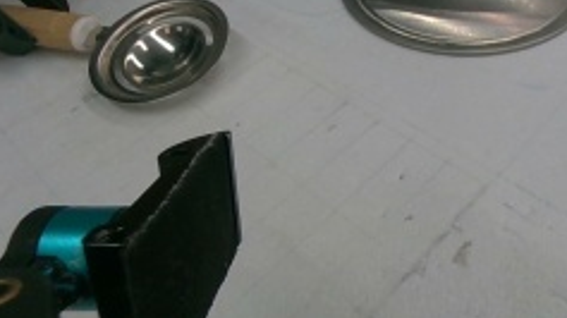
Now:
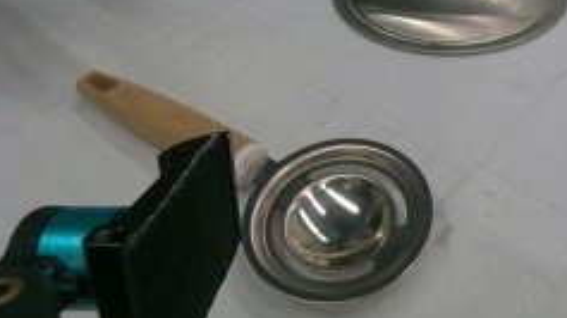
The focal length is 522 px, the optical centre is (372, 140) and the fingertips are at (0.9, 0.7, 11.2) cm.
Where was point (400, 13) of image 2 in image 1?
[412, 9]
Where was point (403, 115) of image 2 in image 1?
[416, 120]
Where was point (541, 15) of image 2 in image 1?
[560, 13]
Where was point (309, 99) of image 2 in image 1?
[317, 101]
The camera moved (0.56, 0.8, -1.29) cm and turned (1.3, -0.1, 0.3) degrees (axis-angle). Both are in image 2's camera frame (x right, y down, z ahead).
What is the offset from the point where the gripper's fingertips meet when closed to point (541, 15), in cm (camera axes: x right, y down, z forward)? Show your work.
Same point in image 1: (560, 13)
Lens distortion: small
With the camera's turn undone = (560, 13) rotated by (-1.3, 0.1, -0.3) degrees = (559, 24)
Parallax in x = 559 - 541 = 18 px
Pixels from centre = 559 - 372 = 187 px
Depth = (focal length · move right - pixels from centre · move ahead) / parallax = (522 · 0.56 - 187 · (-1.29)) / 18 = (292.32 - (-241.23)) / 18 = 533.55 / 18 = 29.6 cm
Right of the camera = (x - centre x) · depth / focal length = (541 - 372) · 29.6 / 522 = 9.6 cm
Down from the camera = (y - centre y) · depth / focal length = (15 - 140) · 29.6 / 522 = -7.1 cm
From the fingertips = (right, down, depth) - fingertips = (9.6, -7.1, 29.6) - (0.9, 0.7, 11.2) = (8.7, -7.8, 18.4) cm
Between the fingers? no
